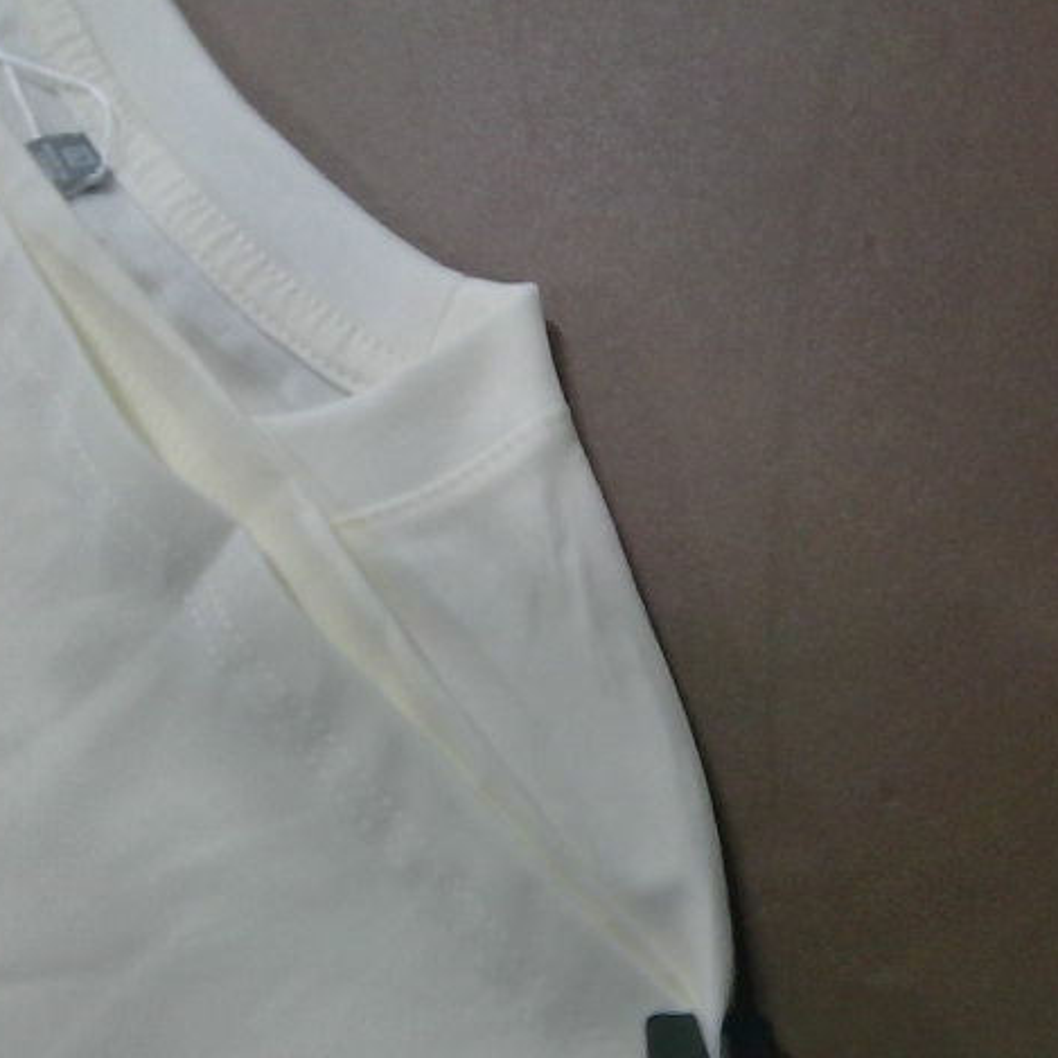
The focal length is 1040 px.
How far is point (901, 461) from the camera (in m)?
0.166
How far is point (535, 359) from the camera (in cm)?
17.5
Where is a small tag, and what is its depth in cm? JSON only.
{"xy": [68, 156], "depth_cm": 19.9}
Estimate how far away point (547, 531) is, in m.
0.170
